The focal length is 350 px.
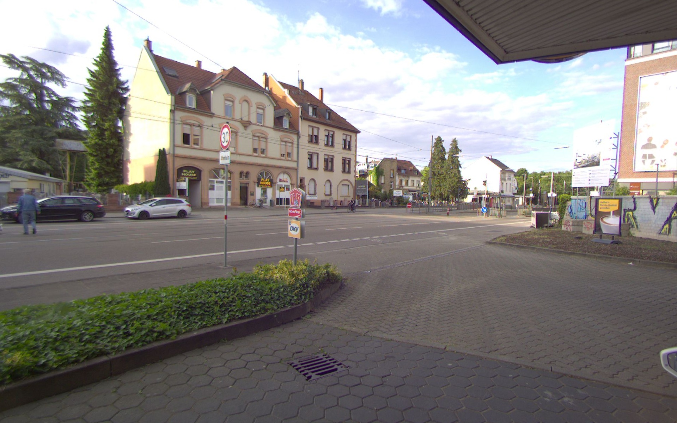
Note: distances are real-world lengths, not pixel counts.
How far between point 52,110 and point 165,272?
3331 inches

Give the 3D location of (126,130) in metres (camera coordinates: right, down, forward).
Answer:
(-24.08, -9.03, 39.03)

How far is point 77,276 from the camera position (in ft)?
22.5

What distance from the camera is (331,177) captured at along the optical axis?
49978 mm

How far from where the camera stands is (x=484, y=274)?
7.80 meters

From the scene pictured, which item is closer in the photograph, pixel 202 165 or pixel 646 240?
pixel 646 240

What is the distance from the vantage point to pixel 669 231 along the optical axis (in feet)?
46.1

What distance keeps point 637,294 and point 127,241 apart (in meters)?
13.8

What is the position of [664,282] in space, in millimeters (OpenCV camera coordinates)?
(6117, 1246, 6570)

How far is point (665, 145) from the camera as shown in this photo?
3063 centimetres

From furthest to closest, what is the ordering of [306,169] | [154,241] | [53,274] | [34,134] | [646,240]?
[34,134]
[306,169]
[646,240]
[154,241]
[53,274]

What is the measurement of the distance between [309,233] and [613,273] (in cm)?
1094

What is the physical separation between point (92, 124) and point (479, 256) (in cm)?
4412

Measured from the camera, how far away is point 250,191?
3944 centimetres

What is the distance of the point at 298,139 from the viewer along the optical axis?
44.8m

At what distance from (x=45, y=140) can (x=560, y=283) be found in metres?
78.0

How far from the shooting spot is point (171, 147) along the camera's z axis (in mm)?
32572

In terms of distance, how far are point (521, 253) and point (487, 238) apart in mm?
3641

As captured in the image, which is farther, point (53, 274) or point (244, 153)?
point (244, 153)

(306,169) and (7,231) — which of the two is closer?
(7,231)

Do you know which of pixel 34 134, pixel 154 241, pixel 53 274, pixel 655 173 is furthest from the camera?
pixel 34 134

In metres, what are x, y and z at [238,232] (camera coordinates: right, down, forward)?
(-4.51, 0.78, 15.30)

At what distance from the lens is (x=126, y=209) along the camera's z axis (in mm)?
23764
